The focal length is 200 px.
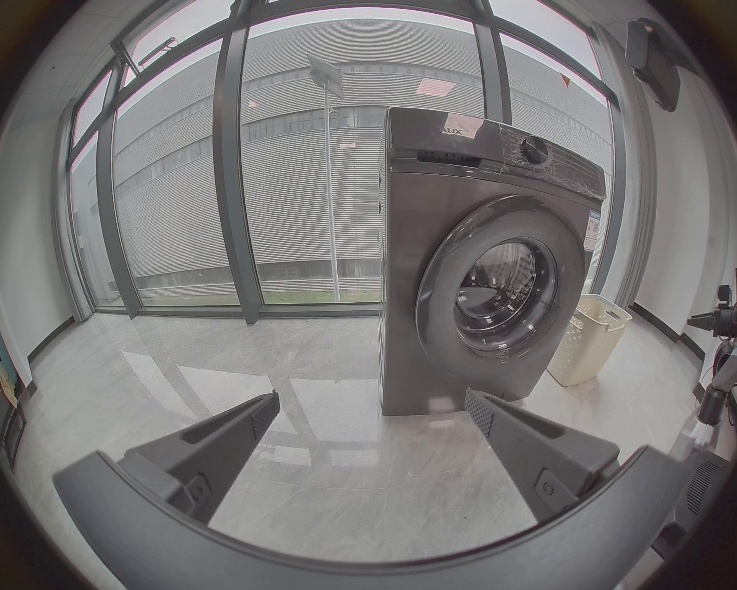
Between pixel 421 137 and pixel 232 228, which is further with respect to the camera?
pixel 232 228

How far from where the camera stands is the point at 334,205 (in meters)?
1.02

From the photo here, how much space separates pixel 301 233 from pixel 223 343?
775 mm

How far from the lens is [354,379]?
78.6cm

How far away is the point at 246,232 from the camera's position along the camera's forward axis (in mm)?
1045

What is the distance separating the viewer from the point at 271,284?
1.22 meters

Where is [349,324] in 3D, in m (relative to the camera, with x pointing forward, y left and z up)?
(1.157, 0.110, -0.174)

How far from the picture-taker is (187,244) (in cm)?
105.6

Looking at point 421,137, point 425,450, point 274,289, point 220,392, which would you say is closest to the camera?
point 421,137

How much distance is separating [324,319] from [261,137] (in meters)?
1.13

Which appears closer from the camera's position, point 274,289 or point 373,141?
point 373,141

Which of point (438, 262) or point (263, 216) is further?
point (263, 216)

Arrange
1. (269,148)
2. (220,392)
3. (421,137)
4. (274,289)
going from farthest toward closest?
(274,289), (269,148), (220,392), (421,137)

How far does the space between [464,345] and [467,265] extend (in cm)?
20.5

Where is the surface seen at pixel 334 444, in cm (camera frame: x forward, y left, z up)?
(53.3, 10.5, -47.1)

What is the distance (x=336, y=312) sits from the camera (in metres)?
1.22

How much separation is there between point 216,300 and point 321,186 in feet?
3.59

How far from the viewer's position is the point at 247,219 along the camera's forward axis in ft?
3.38

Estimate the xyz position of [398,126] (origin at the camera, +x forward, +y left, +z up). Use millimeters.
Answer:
(270, -51, 281)

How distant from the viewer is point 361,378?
789 mm

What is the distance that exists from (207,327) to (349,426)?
116.6 cm

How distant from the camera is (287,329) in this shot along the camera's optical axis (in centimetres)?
111.1

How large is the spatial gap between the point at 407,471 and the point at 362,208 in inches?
45.03
